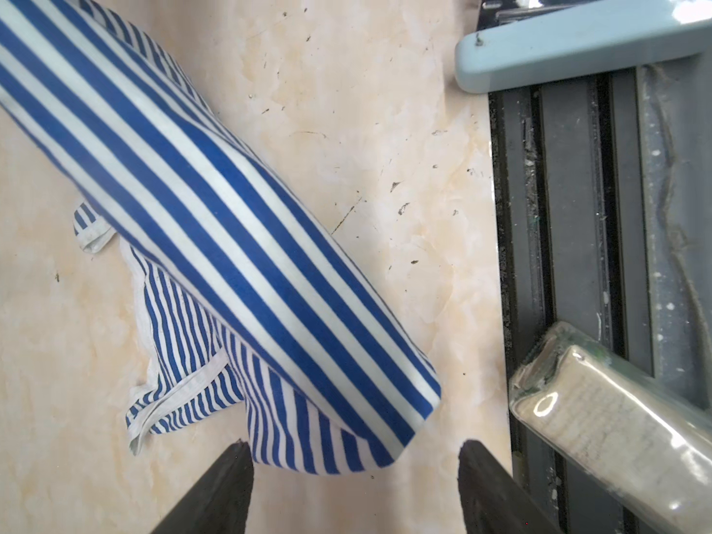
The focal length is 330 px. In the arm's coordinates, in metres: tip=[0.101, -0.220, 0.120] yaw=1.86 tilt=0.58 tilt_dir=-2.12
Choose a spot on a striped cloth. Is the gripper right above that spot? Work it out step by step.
Striped cloth: pixel (137, 146)
Spot straight below the gripper: (421, 360)
Gap right in the image ≈ -0.059 m
Gap up in the image ≈ 0.087 m
Image right, in the arm's axes = (cos(yaw), sin(yaw)) = (cos(1.86), sin(1.86)) = (-0.285, 0.958)
Image up, in the arm's axes = (-sin(yaw), cos(yaw)) = (-0.958, -0.285)
Move = gap right × image right + gap up × image up = -0.059 × (-0.285, 0.958) + 0.087 × (-0.958, -0.285) = (-0.067, -0.081) m
New position = tip + move = (0.101, -0.220) + (-0.067, -0.081) = (0.034, -0.301) m
Length of the move = √((-0.067)² + (-0.081)²) = 0.105 m
Lined up (within 0.02 m)? 0.105 ≥ 0.02, so no
